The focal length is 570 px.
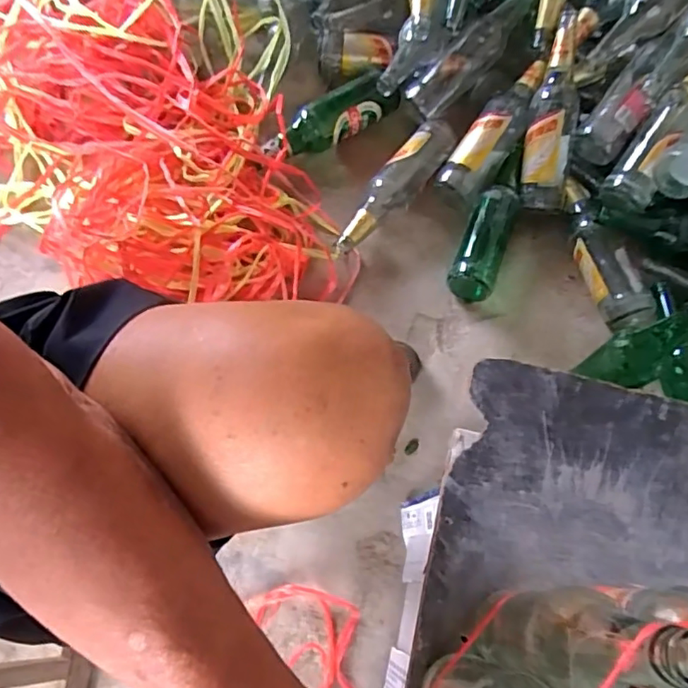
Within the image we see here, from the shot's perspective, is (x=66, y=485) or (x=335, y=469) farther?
(x=335, y=469)

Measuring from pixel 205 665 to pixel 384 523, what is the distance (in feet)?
1.715

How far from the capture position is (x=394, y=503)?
2.414 ft

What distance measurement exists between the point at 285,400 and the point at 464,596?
348 mm

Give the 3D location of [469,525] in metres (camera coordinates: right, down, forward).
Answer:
(0.118, 0.173, 0.520)

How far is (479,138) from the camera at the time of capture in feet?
2.884

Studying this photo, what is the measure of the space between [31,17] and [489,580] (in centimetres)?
104.6

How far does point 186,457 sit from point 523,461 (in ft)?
1.294

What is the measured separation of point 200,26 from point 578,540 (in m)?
0.957

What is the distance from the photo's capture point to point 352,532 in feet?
2.378

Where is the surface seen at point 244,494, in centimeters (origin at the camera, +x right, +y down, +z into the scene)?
(-4.6, 7.1, 25.8)

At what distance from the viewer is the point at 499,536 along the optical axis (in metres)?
0.522

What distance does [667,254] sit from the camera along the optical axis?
90.0cm

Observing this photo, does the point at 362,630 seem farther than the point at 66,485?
Yes

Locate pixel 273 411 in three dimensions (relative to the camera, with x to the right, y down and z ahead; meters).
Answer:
(-0.031, 0.031, 0.244)

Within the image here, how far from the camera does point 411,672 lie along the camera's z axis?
473mm

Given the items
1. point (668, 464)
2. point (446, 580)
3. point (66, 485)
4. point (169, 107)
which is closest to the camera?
point (66, 485)

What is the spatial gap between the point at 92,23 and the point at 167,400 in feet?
2.887

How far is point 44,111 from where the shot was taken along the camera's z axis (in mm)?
931

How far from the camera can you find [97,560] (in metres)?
0.216

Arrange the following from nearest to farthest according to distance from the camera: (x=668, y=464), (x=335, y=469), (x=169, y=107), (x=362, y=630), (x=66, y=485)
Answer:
(x=66, y=485) < (x=335, y=469) < (x=668, y=464) < (x=362, y=630) < (x=169, y=107)

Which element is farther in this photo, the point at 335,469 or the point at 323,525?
the point at 323,525

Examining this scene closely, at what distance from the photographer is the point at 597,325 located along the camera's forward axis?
0.856m
